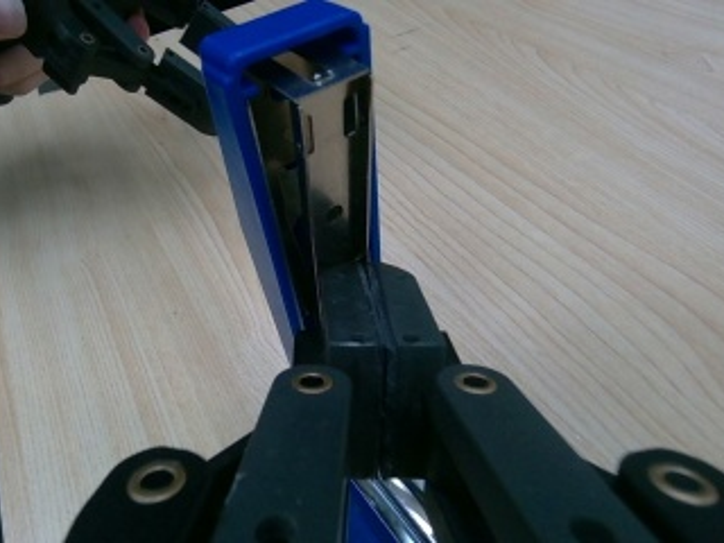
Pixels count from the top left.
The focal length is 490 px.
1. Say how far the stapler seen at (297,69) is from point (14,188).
About 28.0cm apart.
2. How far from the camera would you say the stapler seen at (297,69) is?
About 7.6cm.
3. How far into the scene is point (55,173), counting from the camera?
Point (55,173) sits about 28.3cm away.
